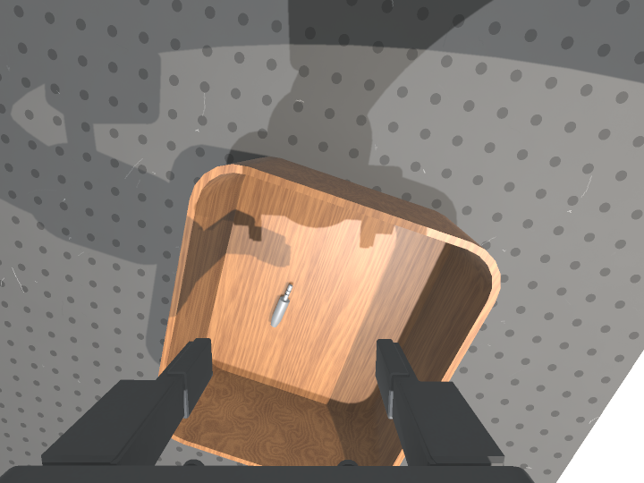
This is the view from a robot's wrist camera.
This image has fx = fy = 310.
- axial distance tip to the bin at pixel (328, 315) (centimetres): 11
- measured fingertip distance to the plug at pixel (281, 308) (centimetres): 11
- gap fingertips point (28, 209) (centimetres): 27
- Hand cam up/down from the tool axis for point (363, 148): up
